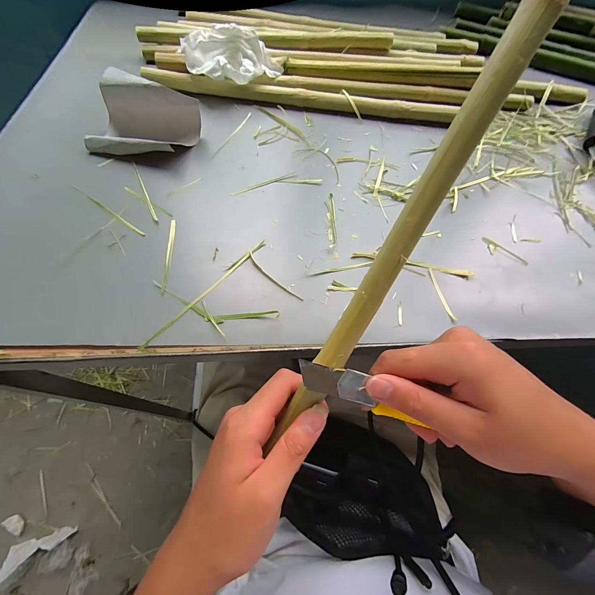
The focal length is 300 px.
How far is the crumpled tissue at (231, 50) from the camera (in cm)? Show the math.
Opposite edges: (186, 67), (282, 67)
Actual span ≈ 12.8 cm
Span in pixels = 282 − 186 = 96 px
Distance = focal length × actual span ÷ span in pixels = 300 × 12.8 ÷ 96 = 40.0 cm
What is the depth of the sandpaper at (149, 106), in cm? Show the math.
Opposite edges: (84, 137), (200, 137)
Actual span ≈ 13.6 cm
Span in pixels = 200 − 84 = 116 px
Distance = focal length × actual span ÷ span in pixels = 300 × 13.6 ÷ 116 = 35.2 cm
